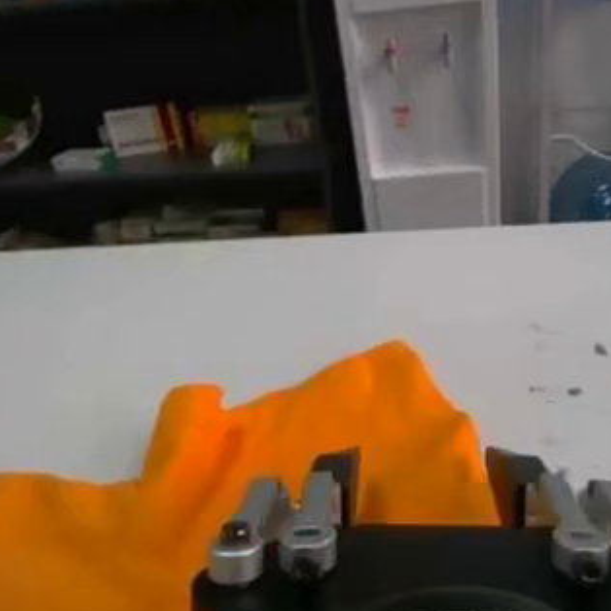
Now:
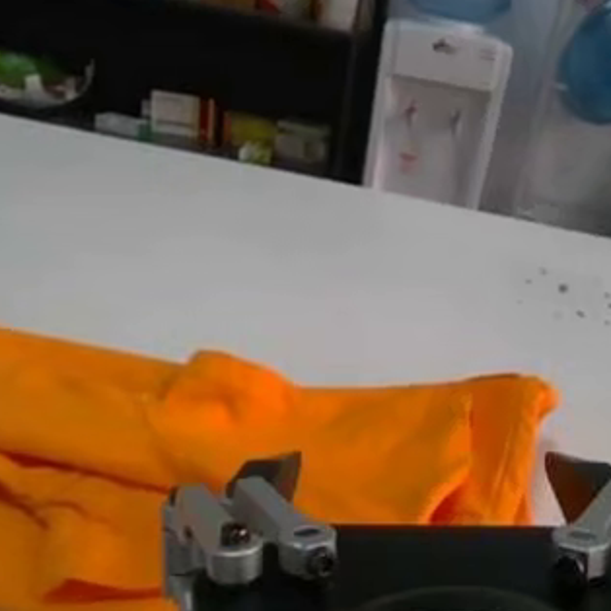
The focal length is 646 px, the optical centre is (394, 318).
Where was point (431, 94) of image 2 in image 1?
[407, 25]
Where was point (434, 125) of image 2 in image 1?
[422, 60]
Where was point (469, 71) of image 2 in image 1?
out of view
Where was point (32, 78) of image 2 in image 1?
out of view
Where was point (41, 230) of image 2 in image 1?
out of view
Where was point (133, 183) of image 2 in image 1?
out of view
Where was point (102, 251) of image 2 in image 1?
out of view
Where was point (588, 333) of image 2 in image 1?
out of view
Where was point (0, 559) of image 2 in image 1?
out of view
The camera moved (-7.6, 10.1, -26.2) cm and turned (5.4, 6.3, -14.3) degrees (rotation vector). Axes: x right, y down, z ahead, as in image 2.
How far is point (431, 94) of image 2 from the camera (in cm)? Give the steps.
Match in image 1: (407, 25)
Lens distortion: small
With the camera's turn undone = (407, 25) rotated by (-5.4, -6.3, 14.3) degrees = (399, 99)
Parallax in x = 399 - 431 = -32 px
Pixels from centre = 399 - 394 = 5 px
Depth = (focal length × move right - pixels from centre × move ahead) / parallax = (646 × (-7.6) - 5 × (-26.2)) / (-32) = (-4909.6 - (-131)) / (-32) = -4778.6 / (-32) = 149.3 cm
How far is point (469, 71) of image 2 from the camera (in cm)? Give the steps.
Match in image 1: out of view, so can't triangulate
Depth by eye ≈ 143.5 cm
